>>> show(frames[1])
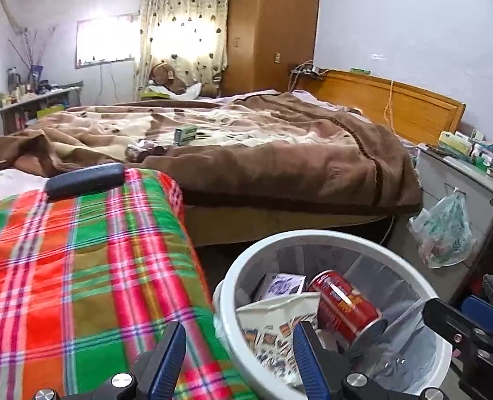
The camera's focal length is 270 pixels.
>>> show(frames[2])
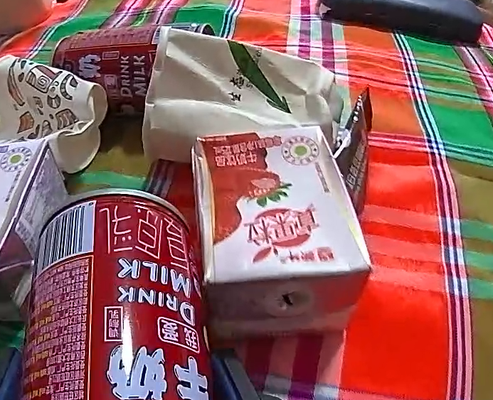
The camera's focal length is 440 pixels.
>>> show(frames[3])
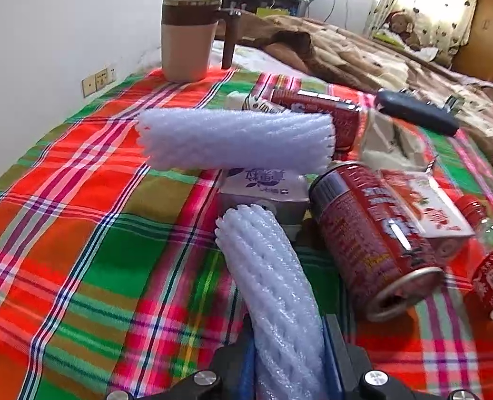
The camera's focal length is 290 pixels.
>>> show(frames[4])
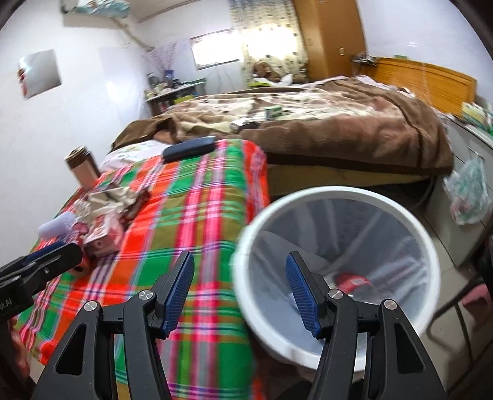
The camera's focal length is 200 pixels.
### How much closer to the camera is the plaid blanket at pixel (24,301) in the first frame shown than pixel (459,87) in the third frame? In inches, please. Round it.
40 in

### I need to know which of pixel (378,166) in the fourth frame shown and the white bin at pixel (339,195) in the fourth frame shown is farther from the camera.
Pixel (378,166) in the fourth frame shown

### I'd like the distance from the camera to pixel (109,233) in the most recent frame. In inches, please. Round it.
~9 in

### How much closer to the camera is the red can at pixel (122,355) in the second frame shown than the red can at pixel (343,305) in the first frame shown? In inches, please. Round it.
6 in

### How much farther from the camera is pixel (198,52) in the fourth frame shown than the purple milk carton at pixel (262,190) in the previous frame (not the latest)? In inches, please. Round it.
76 in

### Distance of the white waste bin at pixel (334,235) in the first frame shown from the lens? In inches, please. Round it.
~13 in

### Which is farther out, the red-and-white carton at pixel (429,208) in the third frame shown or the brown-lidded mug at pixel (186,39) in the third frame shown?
The brown-lidded mug

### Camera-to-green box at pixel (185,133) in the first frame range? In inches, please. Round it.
~35 in

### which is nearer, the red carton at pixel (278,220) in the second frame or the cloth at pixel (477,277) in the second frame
The red carton

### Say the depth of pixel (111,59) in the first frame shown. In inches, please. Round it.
~86 in

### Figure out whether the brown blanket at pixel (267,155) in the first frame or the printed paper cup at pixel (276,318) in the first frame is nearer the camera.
The printed paper cup

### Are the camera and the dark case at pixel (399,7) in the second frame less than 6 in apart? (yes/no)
No

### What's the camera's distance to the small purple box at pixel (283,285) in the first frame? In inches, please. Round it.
~11 in

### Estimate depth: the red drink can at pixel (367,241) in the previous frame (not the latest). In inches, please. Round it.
~5 in

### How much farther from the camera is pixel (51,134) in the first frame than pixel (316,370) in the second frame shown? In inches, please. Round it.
27 in

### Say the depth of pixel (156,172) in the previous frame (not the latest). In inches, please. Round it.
~9 in

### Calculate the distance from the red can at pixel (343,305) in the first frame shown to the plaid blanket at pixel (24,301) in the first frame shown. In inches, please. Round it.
~12 in

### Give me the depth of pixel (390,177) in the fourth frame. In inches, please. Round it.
~25 in

